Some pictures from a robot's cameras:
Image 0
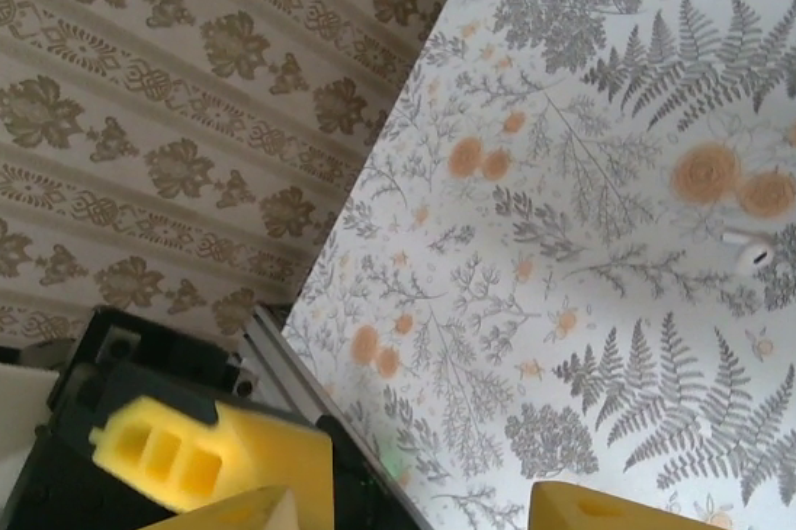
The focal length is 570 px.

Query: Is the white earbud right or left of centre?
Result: right
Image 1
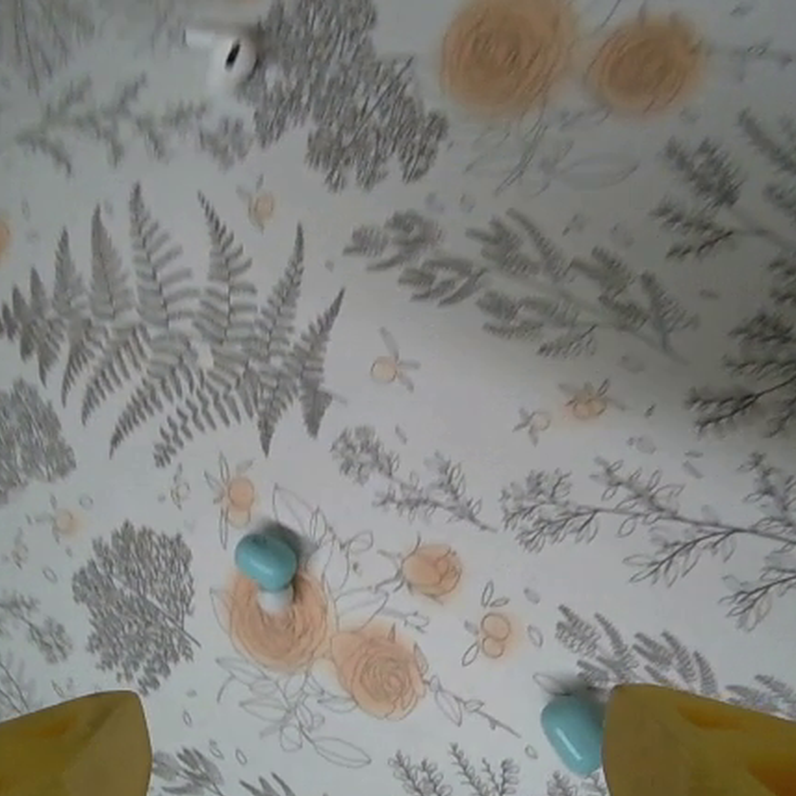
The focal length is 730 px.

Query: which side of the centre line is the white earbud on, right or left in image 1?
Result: left
